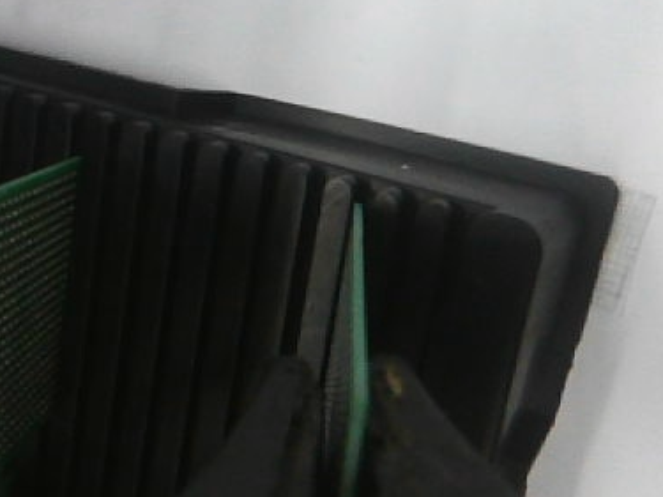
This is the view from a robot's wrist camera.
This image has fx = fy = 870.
Q1. Estimate the real-world distance between pixel (76, 38) and pixel (75, 175). Use centimeters.
A1. Just about 5.9 cm.

Q2. In terms of distance from the camera, does pixel (75, 175) exceed pixel (525, 290)? (yes/no)
A2. Yes

Q3. Distance of pixel (76, 38) from the lens? Use centimeters.
A3. About 22.5 cm.

Q4. I want to know how far pixel (566, 464) is from the camera. Use centimeters.
A4. It's about 18.5 cm away.

Q5. How far into the scene is pixel (172, 275), counting from the camera? Use centimeters.
A5. Maybe 18.0 cm.

